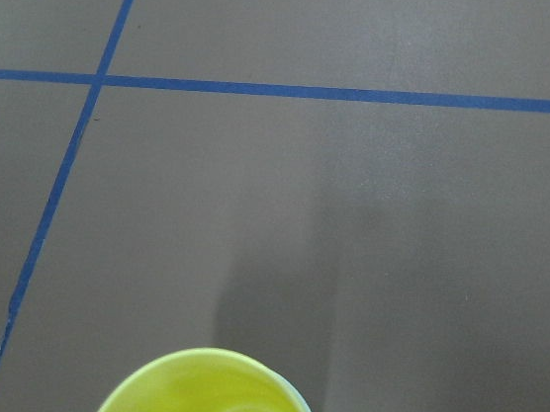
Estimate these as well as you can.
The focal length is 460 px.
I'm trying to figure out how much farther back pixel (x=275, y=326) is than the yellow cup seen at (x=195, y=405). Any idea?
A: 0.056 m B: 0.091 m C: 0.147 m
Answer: B
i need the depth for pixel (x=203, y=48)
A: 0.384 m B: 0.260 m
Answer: A
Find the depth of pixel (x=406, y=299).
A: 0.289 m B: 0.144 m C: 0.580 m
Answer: A
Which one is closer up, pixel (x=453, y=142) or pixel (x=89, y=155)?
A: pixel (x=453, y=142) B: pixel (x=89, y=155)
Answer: A
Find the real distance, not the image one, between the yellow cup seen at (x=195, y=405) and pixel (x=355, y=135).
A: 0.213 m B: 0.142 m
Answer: A
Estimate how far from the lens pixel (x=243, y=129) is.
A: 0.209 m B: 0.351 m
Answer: B
